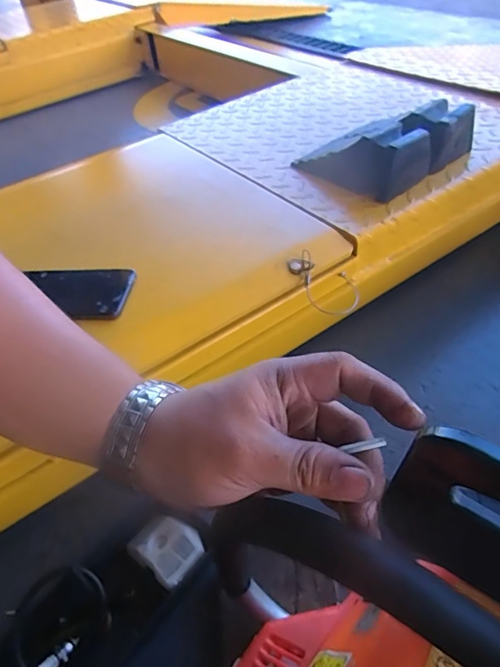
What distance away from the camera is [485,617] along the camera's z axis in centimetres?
18.7

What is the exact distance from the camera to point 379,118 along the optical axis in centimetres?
78.5

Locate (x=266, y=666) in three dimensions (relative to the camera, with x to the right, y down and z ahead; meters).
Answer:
(0.010, 0.203, 0.294)

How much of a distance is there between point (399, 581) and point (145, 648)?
0.339 m

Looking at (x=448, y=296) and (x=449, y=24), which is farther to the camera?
(x=449, y=24)

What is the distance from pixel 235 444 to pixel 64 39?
5.981 feet

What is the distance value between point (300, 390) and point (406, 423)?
0.171 feet

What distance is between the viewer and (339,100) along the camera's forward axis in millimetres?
871

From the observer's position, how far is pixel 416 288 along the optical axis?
0.783 meters

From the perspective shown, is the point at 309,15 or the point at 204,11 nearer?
the point at 204,11

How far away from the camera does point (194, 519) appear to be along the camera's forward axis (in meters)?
0.504

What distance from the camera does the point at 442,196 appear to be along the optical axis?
0.602 metres

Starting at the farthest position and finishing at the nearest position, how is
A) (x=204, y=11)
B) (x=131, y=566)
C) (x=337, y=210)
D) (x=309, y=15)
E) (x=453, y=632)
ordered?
(x=309, y=15), (x=204, y=11), (x=337, y=210), (x=131, y=566), (x=453, y=632)

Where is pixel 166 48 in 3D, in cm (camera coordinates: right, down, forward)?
(-27.3, -92.8, 157.5)

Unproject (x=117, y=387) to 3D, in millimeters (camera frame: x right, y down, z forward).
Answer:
(-72, 30, 263)

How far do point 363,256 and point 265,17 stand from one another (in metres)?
1.825

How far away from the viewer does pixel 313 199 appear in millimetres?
622

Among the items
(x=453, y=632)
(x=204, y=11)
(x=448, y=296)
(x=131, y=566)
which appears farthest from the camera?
(x=204, y=11)

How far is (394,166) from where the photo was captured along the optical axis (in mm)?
582

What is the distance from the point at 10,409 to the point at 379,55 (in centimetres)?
103.3

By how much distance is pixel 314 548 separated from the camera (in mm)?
218

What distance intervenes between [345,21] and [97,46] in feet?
3.270
